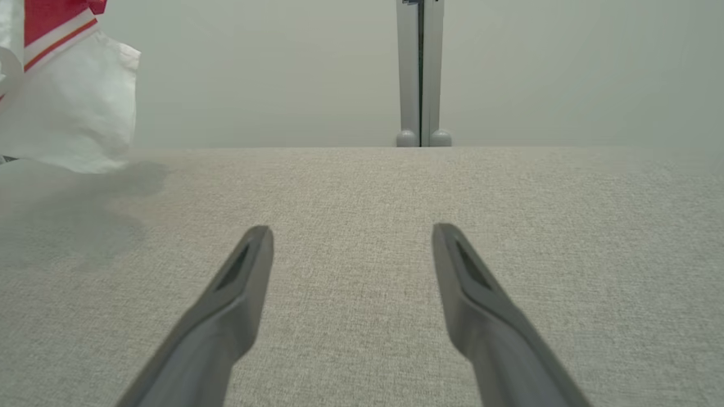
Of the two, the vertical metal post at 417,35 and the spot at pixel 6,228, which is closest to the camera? The spot at pixel 6,228
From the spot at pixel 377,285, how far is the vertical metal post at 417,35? Around 57.4 cm
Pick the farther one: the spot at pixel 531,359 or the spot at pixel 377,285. The spot at pixel 377,285
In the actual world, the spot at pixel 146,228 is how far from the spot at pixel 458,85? Around 58.9 cm
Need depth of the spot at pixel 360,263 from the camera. Around 28.1 cm
